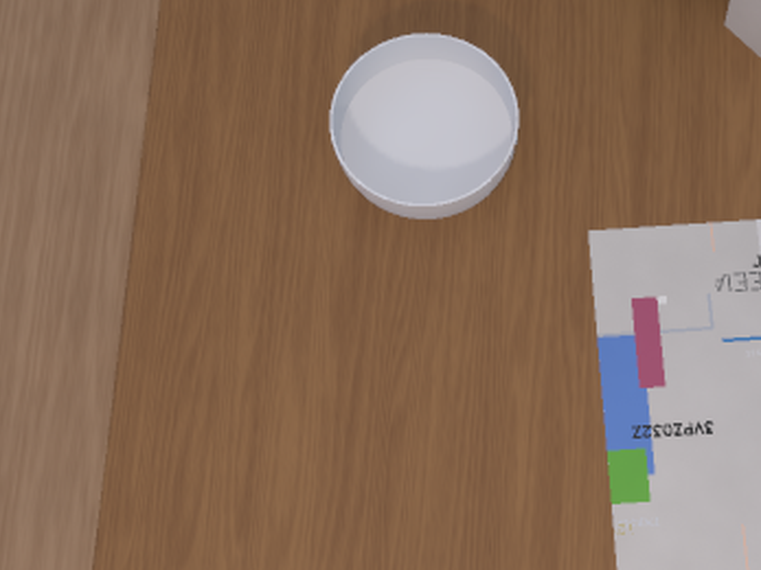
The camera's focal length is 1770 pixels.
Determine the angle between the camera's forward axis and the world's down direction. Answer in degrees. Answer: 21
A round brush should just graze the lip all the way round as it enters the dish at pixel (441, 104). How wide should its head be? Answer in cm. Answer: 10.4
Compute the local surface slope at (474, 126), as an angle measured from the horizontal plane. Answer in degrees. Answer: 0
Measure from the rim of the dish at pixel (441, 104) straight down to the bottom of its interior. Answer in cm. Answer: 2.4
